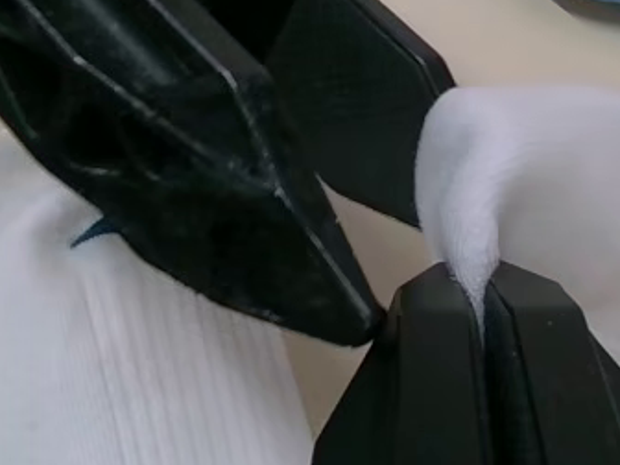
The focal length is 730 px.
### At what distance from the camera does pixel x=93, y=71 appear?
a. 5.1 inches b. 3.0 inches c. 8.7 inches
b.

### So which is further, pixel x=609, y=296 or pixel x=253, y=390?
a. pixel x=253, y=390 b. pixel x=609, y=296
a.

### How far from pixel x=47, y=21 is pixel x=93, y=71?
0.3 inches

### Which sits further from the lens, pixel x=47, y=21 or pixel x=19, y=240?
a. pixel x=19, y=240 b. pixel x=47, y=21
a.

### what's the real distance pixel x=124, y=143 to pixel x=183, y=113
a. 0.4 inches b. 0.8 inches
a.

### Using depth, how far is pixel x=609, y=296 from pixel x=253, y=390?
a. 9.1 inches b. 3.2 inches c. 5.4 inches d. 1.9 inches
b.

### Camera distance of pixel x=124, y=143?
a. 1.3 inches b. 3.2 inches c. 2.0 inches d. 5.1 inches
b.

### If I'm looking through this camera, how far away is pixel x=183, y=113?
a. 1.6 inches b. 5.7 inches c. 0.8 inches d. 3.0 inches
d.

